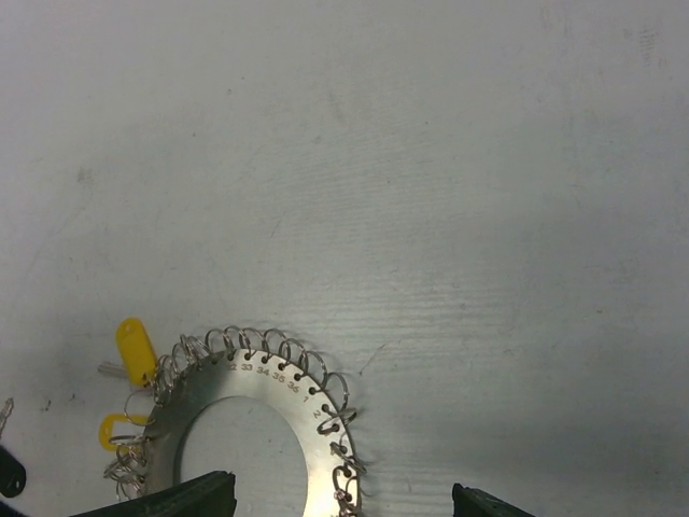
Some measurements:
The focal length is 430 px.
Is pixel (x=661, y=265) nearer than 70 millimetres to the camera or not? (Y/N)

N

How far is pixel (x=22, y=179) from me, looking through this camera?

337 millimetres

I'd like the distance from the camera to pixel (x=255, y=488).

230 millimetres

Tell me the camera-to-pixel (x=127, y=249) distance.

286 millimetres

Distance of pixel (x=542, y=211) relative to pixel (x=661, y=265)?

52 millimetres

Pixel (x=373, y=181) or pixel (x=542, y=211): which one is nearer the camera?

Pixel (x=542, y=211)

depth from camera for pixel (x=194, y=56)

287 millimetres

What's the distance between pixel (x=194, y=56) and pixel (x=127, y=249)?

139 millimetres

